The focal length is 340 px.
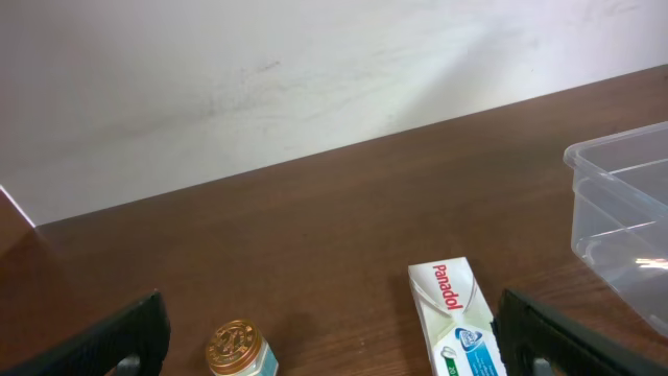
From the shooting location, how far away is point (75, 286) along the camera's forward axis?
1.458 feet

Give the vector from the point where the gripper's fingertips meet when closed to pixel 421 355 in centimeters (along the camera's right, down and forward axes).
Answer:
(6.6, 9.3, 16.1)

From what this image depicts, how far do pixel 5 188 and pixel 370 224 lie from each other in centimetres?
69.0

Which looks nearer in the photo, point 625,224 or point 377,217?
point 625,224

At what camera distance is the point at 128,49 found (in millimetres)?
534

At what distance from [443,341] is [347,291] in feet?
0.38

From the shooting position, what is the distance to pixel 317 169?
22.83 inches

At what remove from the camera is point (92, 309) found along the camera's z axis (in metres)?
0.40

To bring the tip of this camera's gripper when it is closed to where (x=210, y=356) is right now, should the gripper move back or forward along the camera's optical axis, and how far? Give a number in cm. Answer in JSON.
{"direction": "forward", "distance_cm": 14.1}

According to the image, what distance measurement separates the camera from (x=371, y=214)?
0.43 metres

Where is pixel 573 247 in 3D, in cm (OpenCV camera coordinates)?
(21.7, 5.3, 30.6)

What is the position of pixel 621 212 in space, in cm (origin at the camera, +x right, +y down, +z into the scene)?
(19.7, 1.6, 23.1)

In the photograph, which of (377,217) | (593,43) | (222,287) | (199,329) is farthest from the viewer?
(593,43)

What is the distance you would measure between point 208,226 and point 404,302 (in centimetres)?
32.2

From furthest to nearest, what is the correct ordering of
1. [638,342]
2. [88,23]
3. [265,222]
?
[88,23], [265,222], [638,342]

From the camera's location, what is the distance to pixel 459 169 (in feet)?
1.56

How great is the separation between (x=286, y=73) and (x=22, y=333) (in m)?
0.49

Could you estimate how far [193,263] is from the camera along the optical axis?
1.404ft

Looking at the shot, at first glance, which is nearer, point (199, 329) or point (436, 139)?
point (199, 329)

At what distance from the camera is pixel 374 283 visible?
0.33 m

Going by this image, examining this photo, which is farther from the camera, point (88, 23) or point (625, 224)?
point (88, 23)

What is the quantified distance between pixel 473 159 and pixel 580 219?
21.7 cm

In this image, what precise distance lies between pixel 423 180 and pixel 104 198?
0.60 m

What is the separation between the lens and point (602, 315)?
0.25 m

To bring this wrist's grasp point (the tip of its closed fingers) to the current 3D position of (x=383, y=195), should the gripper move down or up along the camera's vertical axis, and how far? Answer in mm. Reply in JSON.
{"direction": "up", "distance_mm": 25}

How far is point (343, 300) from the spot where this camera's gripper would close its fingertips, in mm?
237

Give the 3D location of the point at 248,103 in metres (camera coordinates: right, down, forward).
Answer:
(-0.150, -0.148, 0.589)
